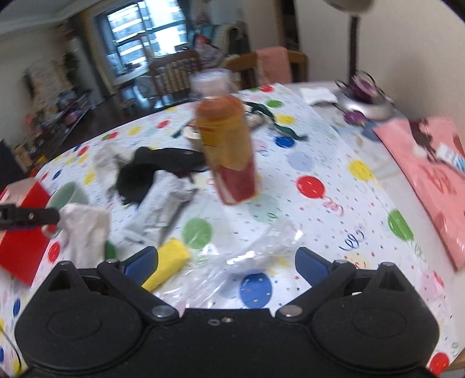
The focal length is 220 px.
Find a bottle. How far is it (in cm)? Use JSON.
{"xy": [220, 116], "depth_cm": 22.4}
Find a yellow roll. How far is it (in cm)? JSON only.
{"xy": [173, 253], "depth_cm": 26.3}
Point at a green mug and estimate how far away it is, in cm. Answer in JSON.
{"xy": [76, 196], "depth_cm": 31.5}
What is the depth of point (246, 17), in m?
1.433
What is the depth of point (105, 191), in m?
0.385
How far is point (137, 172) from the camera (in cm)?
36.7
